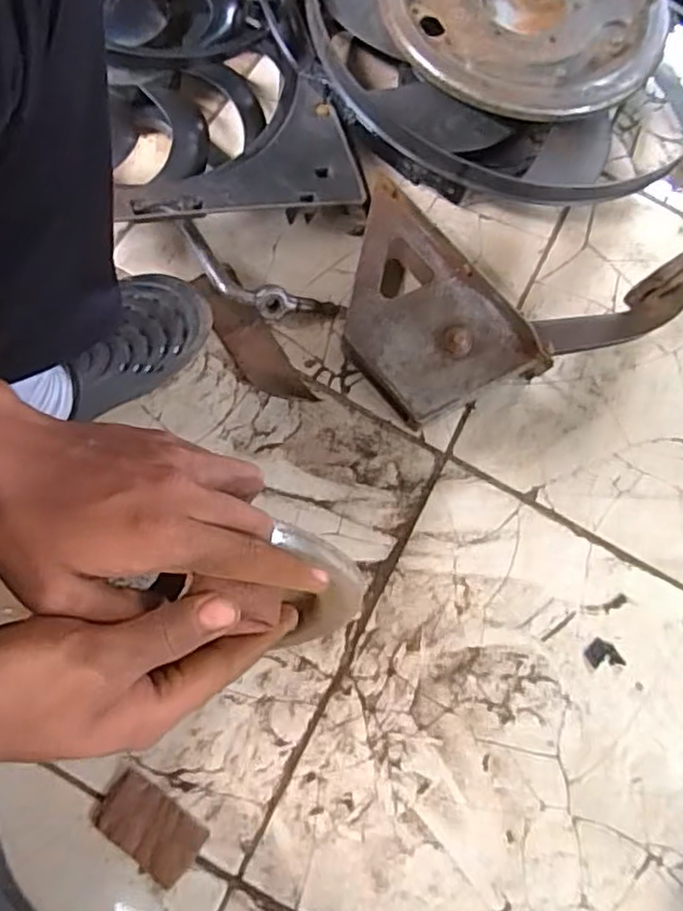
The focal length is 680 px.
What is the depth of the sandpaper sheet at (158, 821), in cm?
55.9
